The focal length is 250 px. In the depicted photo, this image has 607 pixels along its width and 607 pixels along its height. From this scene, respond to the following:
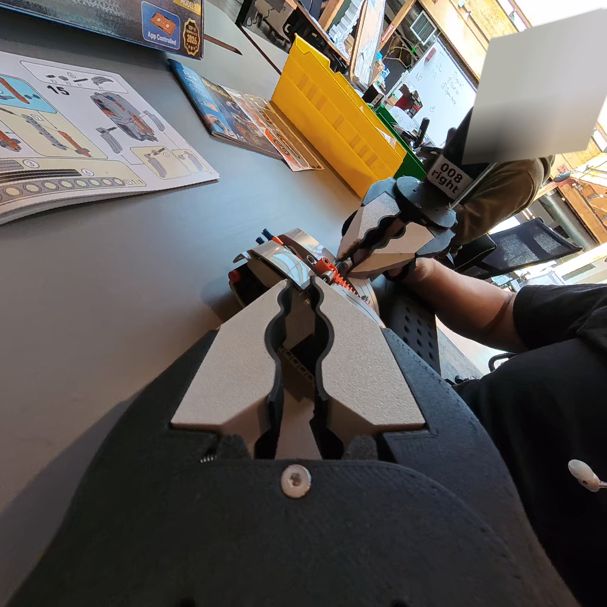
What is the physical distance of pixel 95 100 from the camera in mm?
203

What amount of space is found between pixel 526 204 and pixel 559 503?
0.98 meters

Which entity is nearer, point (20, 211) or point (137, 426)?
point (137, 426)

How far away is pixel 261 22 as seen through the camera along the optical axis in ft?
11.84

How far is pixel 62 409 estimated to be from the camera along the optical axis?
0.342ft

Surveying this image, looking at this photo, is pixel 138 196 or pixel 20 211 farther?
pixel 138 196

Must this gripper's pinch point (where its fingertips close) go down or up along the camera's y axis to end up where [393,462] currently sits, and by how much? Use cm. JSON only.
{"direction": "down", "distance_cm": 5.0}

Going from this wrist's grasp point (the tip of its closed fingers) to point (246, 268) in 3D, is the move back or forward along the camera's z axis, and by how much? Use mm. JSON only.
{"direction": "forward", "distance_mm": 19}

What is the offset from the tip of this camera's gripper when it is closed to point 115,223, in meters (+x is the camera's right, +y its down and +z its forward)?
(-0.118, -0.036, 0.008)

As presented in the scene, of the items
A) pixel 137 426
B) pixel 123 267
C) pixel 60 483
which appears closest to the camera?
pixel 137 426

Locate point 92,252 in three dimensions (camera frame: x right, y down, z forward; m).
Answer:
(-0.119, -0.029, 0.143)

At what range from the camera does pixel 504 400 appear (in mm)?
292

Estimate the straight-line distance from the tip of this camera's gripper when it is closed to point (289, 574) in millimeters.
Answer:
126

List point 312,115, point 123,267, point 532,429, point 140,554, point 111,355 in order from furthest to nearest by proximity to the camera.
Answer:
point 312,115 → point 532,429 → point 123,267 → point 111,355 → point 140,554

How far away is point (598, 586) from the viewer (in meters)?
0.18

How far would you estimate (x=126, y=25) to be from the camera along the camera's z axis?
0.759 feet

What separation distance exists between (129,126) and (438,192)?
29.5cm

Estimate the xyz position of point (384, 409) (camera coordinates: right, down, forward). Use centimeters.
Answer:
(2.1, 2.8, 6.7)

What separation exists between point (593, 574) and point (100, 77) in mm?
545

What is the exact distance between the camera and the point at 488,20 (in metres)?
4.49

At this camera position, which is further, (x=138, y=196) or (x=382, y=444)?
(x=138, y=196)

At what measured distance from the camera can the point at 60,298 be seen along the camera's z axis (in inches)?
4.84

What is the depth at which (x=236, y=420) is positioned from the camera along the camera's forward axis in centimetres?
6.5

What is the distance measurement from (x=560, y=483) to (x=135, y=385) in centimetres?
33.5

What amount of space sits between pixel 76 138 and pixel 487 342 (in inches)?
21.78

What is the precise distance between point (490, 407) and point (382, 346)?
11.96 inches

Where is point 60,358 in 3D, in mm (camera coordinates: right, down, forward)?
(-107, 24, 112)
